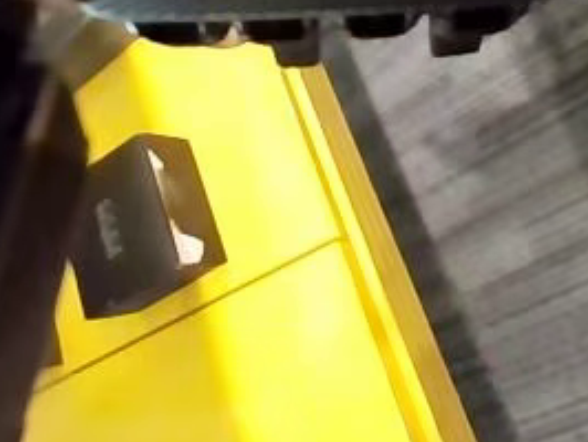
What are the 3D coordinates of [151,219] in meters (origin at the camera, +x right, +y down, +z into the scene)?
(-0.101, -0.001, 0.475)

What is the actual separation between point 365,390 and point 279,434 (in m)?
0.07

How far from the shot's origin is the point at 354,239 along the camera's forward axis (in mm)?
468

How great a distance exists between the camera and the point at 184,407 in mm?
506

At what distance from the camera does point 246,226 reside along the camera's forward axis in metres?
0.49

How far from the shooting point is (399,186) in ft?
2.22

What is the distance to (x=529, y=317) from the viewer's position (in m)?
0.61

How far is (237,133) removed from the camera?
49.3 centimetres

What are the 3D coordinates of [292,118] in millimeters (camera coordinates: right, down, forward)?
(0, -74, 477)

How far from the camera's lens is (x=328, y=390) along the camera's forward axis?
0.47 metres

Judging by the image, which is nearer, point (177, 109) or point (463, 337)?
point (177, 109)

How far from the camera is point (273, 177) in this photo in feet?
1.59

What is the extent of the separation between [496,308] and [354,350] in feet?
0.73

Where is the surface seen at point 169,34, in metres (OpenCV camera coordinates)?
(-0.018, -0.027, 0.093)

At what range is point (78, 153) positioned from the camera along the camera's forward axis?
2.40 inches

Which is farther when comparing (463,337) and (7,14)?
(463,337)

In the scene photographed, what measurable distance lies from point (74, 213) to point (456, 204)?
61.2 cm

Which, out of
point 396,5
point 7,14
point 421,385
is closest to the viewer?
point 7,14

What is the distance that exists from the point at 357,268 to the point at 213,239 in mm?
108

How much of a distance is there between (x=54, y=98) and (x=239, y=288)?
443 millimetres

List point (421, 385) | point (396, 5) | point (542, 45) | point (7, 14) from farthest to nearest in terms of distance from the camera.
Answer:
point (542, 45)
point (421, 385)
point (396, 5)
point (7, 14)

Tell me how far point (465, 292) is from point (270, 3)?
59.8 cm
